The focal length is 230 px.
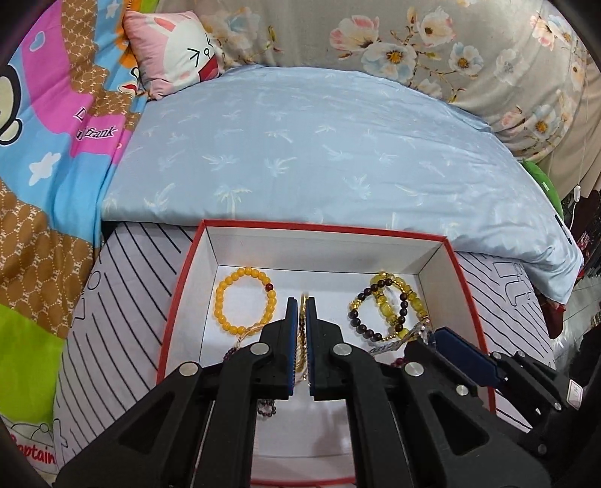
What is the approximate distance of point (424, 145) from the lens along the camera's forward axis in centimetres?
41.0

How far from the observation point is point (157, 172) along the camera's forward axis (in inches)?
10.14

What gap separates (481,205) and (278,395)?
0.414 metres

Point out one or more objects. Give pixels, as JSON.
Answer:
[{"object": "yellow-orange round-bead bracelet", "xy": [244, 298]}, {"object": "twisted gold chain bangle", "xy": [300, 345]}]

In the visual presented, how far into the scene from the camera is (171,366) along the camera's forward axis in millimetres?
115

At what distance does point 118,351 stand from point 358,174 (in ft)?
1.145

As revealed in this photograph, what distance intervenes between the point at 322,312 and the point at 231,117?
383mm

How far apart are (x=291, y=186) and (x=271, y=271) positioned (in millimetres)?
102

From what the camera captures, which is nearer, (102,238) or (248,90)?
(102,238)

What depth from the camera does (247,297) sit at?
206 millimetres

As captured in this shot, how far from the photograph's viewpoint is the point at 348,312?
207mm

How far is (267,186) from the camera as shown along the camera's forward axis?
0.257 metres

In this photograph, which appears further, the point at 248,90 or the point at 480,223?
the point at 248,90

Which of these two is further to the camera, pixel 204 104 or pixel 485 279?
pixel 204 104

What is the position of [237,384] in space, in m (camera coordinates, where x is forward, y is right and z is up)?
(0.060, -0.019, -0.044)

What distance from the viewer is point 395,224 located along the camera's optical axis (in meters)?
0.240

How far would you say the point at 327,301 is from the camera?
0.213 m

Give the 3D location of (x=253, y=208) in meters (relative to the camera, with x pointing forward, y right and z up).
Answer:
(0.233, -0.049, 0.037)
